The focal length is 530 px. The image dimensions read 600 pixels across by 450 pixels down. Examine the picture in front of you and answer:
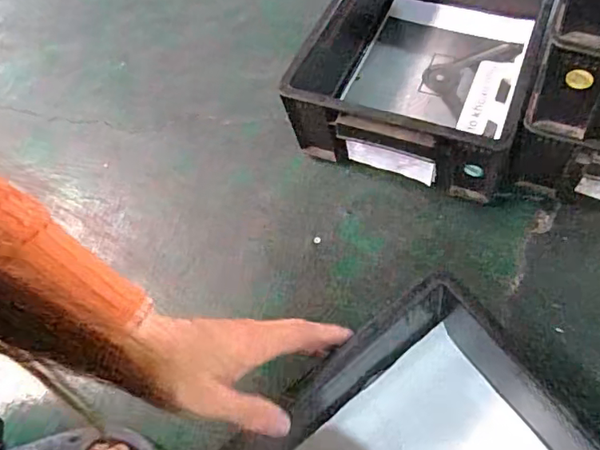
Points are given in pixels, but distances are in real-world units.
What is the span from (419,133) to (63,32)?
649mm

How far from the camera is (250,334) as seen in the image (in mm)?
397

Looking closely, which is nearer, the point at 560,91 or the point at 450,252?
the point at 560,91

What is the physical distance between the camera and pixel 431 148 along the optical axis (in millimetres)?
496

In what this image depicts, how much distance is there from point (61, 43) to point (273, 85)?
1.251ft

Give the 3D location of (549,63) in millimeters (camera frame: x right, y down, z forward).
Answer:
(209, -136, 402)

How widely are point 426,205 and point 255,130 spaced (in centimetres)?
23.9

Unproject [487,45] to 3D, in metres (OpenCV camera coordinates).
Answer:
(0.262, -0.251, 0.679)

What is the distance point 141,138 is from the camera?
2.366ft

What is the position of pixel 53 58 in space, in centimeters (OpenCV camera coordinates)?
(-36.1, -25.5, 84.7)

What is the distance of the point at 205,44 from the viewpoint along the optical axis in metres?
0.811

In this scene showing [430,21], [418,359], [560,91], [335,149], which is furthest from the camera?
[430,21]

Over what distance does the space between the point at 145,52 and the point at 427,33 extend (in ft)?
1.390

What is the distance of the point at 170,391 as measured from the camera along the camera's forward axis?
0.367 m

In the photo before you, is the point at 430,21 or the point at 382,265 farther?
the point at 430,21

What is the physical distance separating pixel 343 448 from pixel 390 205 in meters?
0.253

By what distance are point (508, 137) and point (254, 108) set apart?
1.137 feet

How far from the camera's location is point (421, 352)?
47.9 centimetres

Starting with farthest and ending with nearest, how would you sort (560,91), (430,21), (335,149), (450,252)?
(430,21), (335,149), (450,252), (560,91)

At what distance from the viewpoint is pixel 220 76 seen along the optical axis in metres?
0.762

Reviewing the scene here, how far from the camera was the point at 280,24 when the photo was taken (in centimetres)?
80.3

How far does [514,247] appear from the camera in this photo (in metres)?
0.539

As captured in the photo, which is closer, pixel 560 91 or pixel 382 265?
pixel 560 91
